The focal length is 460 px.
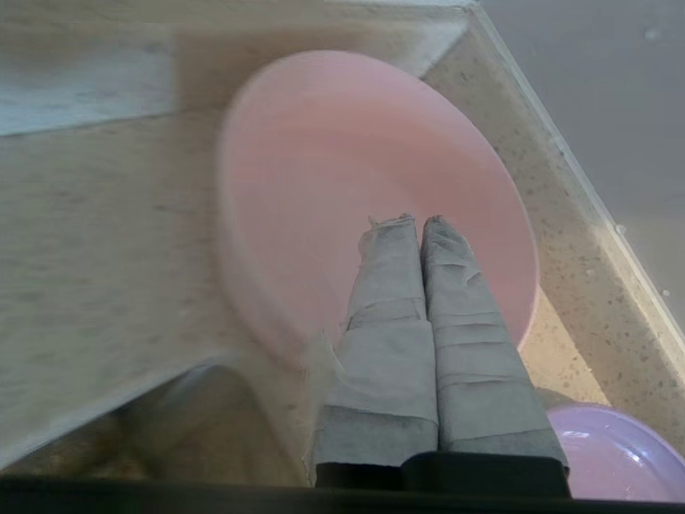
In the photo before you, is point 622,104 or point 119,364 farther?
point 622,104

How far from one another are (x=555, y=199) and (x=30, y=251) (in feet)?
0.752

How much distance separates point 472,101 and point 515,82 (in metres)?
0.025

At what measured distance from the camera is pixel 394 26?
224mm

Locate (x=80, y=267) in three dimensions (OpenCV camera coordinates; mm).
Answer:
(-84, 3, 151)

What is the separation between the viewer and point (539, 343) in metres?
0.242

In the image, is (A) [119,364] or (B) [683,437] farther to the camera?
(B) [683,437]

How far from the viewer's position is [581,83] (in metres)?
0.220

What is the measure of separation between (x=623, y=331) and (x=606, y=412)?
0.054m

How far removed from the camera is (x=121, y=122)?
17.3cm

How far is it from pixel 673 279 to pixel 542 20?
147mm

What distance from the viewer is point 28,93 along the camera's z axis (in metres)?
0.142

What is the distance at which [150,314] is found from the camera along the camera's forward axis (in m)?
0.154

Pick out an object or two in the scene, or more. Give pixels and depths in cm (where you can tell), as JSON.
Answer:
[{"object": "counter", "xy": [56, 235], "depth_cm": 15.1}, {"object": "pink bowl", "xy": [369, 192]}]

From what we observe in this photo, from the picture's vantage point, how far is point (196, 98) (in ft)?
0.603

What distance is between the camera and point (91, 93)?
15.5 cm

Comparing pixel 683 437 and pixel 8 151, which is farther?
pixel 683 437

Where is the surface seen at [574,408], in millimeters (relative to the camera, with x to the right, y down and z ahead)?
(101, 66, 192)
